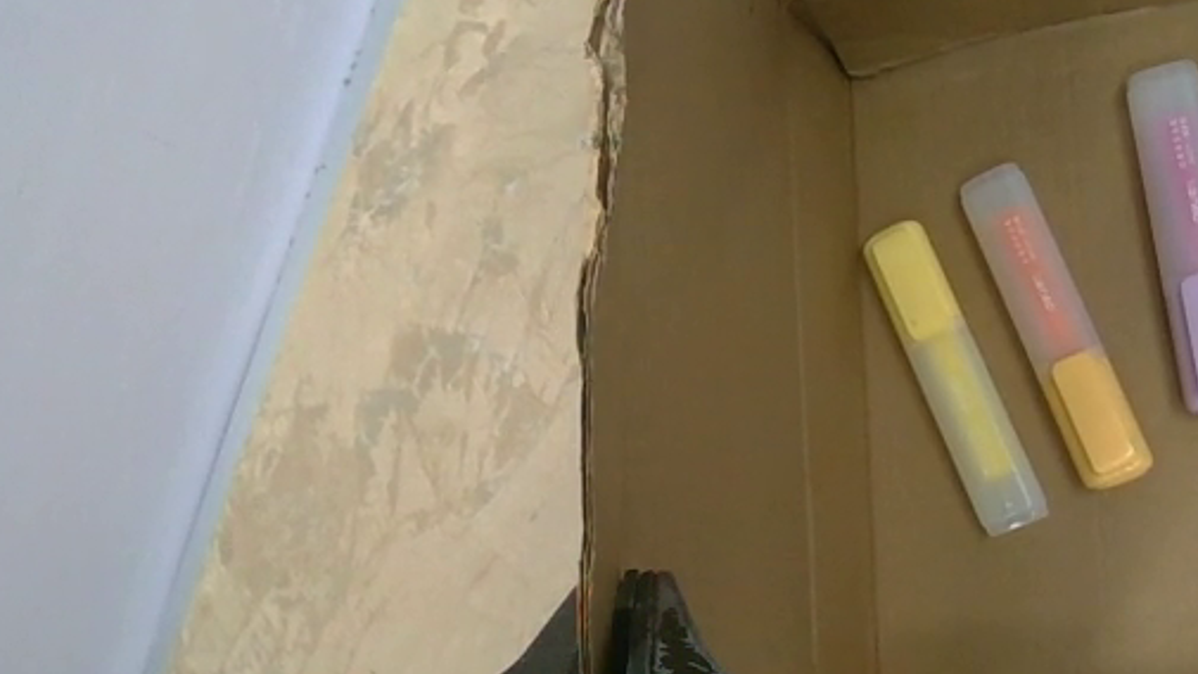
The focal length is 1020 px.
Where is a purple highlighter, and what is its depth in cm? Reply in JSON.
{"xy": [1168, 88], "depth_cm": 33.5}
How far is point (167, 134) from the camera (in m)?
0.490
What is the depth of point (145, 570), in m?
0.583
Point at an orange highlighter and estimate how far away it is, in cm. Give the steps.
Pixel: (1042, 297)
Endpoints: (984, 173), (1123, 482)
Apparent size = √((1123 - 984)² + (482 - 173)²) = 339 px
Physical size ≈ 11.7 cm
Depth = focal length × physical size / apparent size = 1020 × 11.7 / 339 = 35.2 cm
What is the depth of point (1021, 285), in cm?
35.1
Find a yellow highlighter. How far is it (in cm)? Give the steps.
Pixel: (959, 390)
Endpoints: (885, 228), (1019, 525)
Apparent size = √((1019 - 885)² + (525 - 228)²) = 326 px
Physical size ≈ 11.5 cm
Depth = focal length × physical size / apparent size = 1020 × 11.5 / 326 = 36.0 cm
